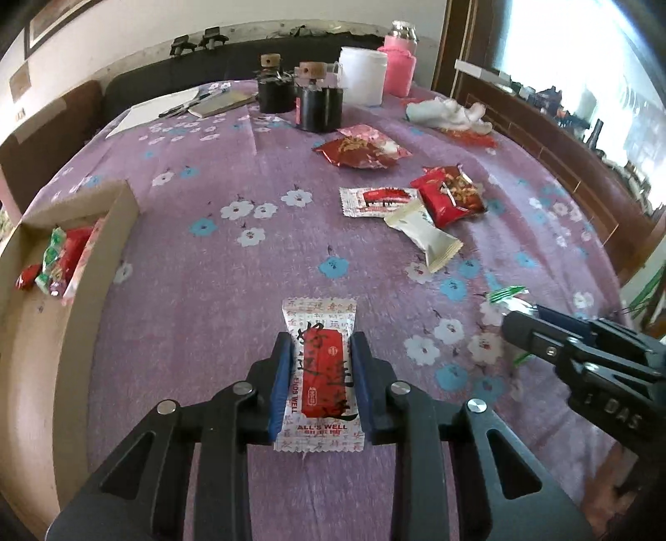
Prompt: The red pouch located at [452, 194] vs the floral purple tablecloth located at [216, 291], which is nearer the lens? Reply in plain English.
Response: The floral purple tablecloth.

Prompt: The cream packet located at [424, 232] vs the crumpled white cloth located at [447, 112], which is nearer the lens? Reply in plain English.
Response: The cream packet.

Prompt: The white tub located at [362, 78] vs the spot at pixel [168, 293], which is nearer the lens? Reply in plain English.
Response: The spot at pixel [168, 293].

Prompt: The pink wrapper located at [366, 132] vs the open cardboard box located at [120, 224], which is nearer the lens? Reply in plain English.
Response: The open cardboard box.

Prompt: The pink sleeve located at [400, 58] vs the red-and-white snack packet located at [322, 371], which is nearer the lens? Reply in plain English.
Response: The red-and-white snack packet.

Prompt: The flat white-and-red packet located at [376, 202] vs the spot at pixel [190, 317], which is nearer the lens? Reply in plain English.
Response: The spot at pixel [190, 317].

